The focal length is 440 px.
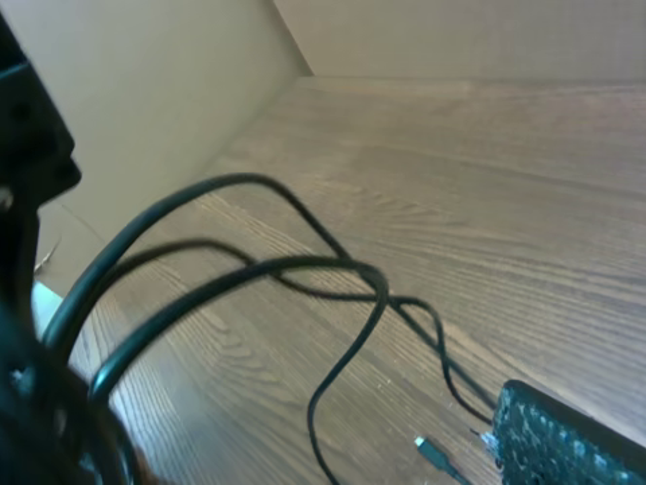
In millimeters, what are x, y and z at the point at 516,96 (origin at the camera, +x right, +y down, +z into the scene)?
(272, -208, 642)

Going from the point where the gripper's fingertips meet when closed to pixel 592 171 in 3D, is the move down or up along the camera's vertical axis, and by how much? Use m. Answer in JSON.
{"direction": "up", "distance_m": 0.111}

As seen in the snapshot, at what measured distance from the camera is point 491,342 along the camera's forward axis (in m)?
0.43

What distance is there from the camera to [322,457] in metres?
0.43

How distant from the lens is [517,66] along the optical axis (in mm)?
649

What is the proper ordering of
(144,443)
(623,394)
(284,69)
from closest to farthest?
(623,394) → (144,443) → (284,69)

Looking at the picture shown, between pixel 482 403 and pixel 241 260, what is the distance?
1.386 feet

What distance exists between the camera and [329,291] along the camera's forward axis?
56.7 centimetres

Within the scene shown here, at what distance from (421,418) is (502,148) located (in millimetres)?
362

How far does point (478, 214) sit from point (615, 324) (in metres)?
0.19

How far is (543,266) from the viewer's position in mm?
454

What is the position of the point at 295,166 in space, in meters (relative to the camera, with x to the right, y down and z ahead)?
(-0.053, -0.141, 0.810)

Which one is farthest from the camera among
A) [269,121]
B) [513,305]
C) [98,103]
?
[269,121]

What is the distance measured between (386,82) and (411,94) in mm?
90

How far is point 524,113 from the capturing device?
611mm

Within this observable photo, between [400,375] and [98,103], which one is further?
[98,103]

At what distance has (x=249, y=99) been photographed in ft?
3.38

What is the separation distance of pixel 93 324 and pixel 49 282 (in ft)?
0.53

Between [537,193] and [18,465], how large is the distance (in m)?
0.54

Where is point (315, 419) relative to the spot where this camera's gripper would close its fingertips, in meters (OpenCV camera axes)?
(0.000, 0.150, 0.362)

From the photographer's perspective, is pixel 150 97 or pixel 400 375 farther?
pixel 150 97

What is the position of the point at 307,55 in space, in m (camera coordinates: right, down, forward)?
(-0.038, -0.434, 1.011)

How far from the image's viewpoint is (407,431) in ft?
1.34

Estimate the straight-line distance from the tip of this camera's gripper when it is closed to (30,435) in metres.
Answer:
0.05

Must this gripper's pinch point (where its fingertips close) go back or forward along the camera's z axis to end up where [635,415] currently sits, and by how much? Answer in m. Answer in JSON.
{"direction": "forward", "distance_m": 0.248}

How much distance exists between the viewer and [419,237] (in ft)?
1.82
